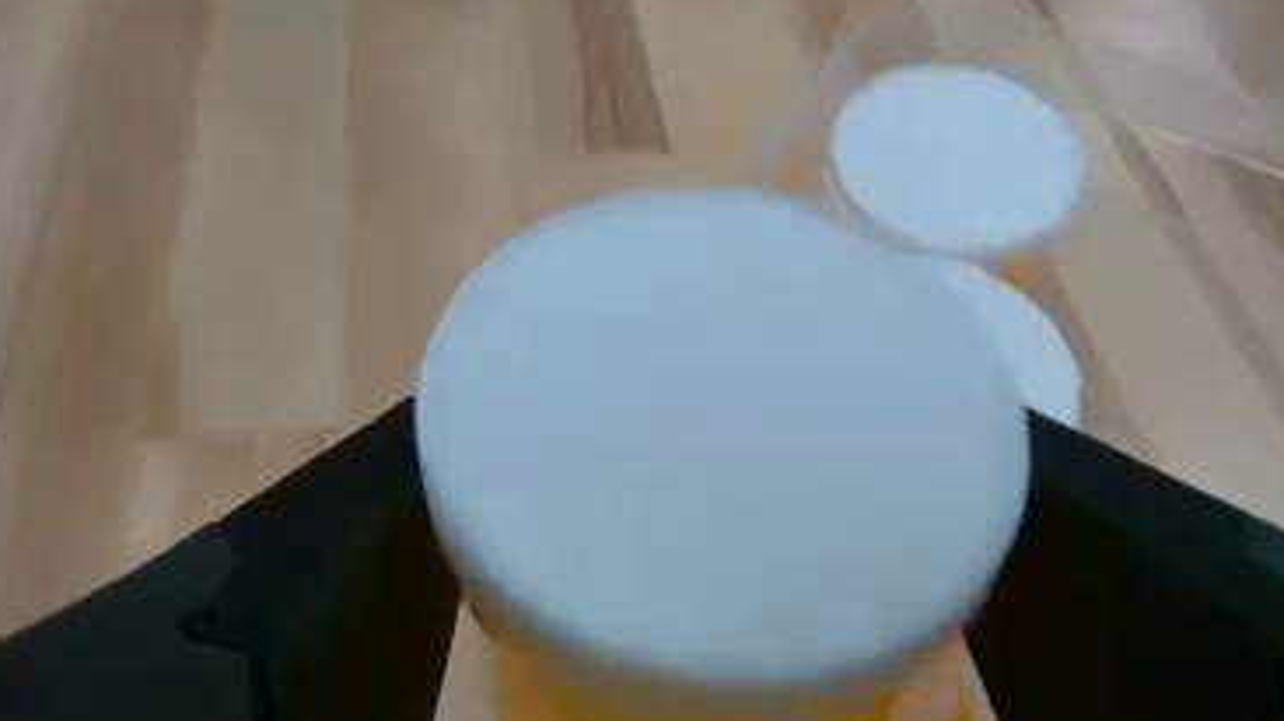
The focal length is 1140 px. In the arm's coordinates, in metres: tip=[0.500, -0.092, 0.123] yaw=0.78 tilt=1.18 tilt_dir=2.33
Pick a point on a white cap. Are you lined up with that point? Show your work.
White cap: at (722, 446)
Spot straight below the gripper: (708, 433)
Gap right in the image ≈ -0.002 m
Gap up in the image ≈ -0.019 m
Image right, in the arm's axes = (cos(yaw), sin(yaw)) = (cos(0.78), sin(0.78)) = (0.711, 0.703)
Image up, in the arm's axes = (-sin(yaw), cos(yaw)) = (-0.703, 0.711)
Move = gap right × image right + gap up × image up = -0.002 × (0.711, 0.703) + (-0.019) × (-0.703, 0.711) = (0.012, -0.015) m
Goal = tip + move = (0.500, -0.092) + (0.012, -0.015) = (0.512, -0.107) m
Length of the move = √(0.012² + (-0.015)²) = 0.019 m
Lined up (within 0.02 m)? 0.019 < 0.02, so yes
